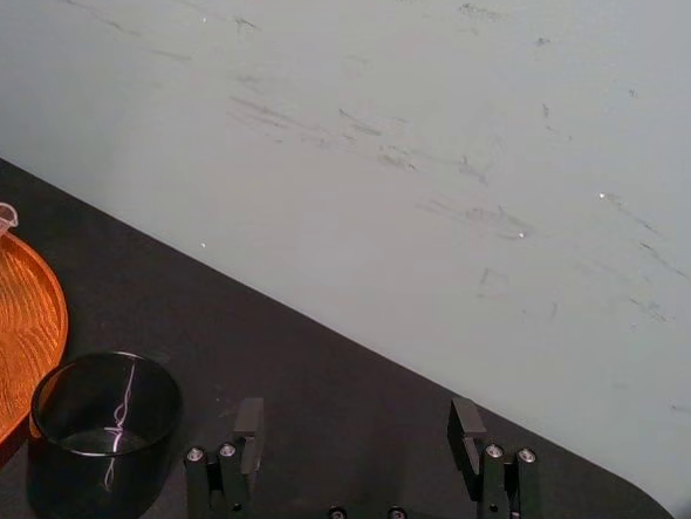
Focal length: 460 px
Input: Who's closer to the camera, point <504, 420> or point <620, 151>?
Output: point <620, 151>
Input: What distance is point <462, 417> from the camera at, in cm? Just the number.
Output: 16.6
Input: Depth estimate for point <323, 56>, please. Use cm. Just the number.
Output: 36.5
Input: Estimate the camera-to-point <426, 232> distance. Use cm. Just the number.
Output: 38.4
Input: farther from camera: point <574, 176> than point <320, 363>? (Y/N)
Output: N
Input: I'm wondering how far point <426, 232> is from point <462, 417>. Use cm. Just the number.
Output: 23.4
